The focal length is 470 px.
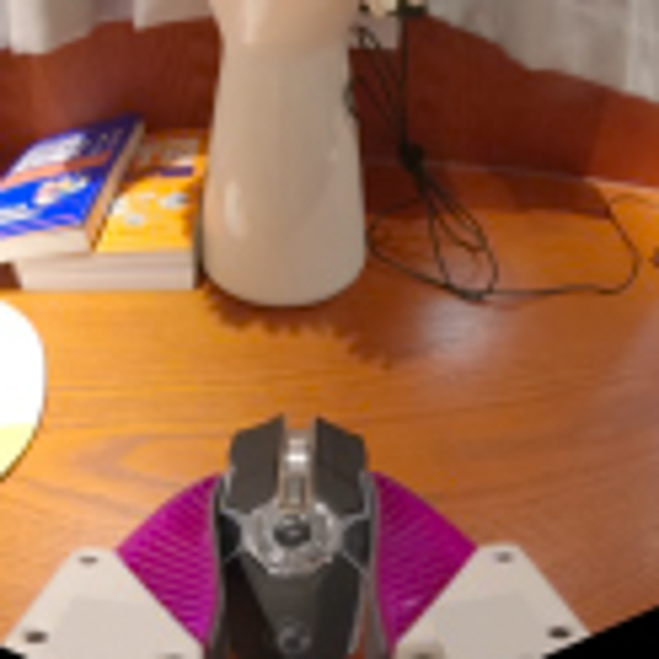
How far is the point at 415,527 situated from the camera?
11.6 centimetres

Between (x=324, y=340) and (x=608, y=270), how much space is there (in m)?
0.303

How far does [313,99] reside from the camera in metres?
0.252

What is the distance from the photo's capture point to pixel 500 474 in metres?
0.256

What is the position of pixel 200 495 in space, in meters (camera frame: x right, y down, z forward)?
(-0.037, 0.050, 0.131)

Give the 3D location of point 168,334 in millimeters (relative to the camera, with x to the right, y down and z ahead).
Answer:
(-110, 5, 311)

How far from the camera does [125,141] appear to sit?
38.8 cm

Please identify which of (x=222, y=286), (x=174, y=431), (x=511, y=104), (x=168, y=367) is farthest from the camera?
(x=511, y=104)

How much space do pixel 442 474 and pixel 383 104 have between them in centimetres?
38.1

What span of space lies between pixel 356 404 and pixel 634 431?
0.207 meters

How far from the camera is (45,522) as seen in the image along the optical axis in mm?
207

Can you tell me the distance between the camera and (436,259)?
39.2cm

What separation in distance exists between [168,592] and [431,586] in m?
0.057

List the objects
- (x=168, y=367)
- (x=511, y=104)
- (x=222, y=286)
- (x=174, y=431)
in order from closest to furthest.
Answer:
(x=174, y=431), (x=168, y=367), (x=222, y=286), (x=511, y=104)

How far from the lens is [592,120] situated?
48.8 cm

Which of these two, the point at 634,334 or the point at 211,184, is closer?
the point at 211,184

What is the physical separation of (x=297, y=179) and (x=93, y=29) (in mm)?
307

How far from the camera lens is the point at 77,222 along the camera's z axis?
295mm

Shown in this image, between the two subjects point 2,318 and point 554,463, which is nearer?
point 554,463

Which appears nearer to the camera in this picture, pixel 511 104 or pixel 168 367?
pixel 168 367

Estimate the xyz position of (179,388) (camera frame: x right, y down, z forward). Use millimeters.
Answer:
(-93, 38, 281)

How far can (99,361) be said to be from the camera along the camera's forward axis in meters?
0.289

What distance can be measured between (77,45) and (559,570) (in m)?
0.593
